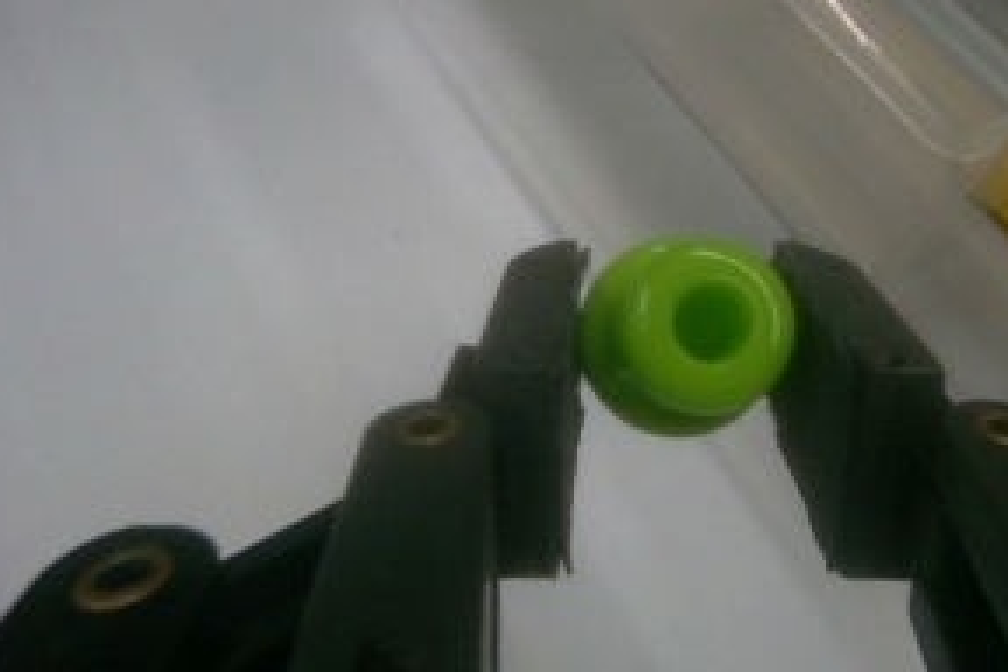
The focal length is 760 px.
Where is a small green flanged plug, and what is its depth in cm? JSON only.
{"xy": [687, 313], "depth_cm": 8.5}
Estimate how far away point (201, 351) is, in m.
0.185
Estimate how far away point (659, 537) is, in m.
0.176
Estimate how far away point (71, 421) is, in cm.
17.4
